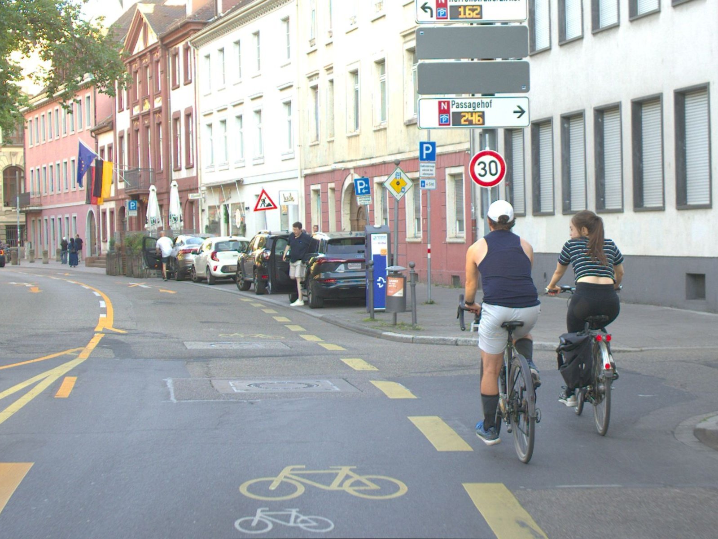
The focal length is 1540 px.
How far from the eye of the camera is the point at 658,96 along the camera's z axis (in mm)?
27679

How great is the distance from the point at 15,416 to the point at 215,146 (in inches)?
2226

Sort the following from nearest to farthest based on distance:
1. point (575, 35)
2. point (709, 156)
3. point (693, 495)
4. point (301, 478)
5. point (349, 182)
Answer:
point (693, 495) < point (301, 478) < point (709, 156) < point (575, 35) < point (349, 182)

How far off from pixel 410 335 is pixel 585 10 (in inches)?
418

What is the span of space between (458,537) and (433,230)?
35.0 m

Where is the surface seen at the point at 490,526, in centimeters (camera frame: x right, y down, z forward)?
(70, 135, 813)

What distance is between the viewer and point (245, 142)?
6402 cm

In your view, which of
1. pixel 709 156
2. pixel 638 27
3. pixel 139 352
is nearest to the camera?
pixel 139 352

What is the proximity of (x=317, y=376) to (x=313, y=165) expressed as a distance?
39.2 meters

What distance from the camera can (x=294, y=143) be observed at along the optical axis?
57.4 metres

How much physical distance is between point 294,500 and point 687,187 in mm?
18829

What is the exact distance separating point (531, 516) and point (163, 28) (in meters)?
71.2

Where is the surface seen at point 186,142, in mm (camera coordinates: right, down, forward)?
(-8328, -6075, 74136)

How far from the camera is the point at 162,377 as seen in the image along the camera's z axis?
16.3 meters

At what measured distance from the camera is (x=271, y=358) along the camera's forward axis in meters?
19.0

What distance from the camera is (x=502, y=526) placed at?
810 cm

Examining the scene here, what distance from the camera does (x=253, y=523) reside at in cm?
825

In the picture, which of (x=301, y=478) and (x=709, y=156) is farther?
(x=709, y=156)

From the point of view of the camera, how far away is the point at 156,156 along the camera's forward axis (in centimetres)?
7927

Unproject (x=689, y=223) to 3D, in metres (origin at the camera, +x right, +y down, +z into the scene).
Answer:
(5.69, -0.80, 26.55)

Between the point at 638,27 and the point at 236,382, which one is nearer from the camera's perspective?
the point at 236,382

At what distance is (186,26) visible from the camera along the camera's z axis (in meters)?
75.1

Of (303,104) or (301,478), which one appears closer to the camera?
(301,478)
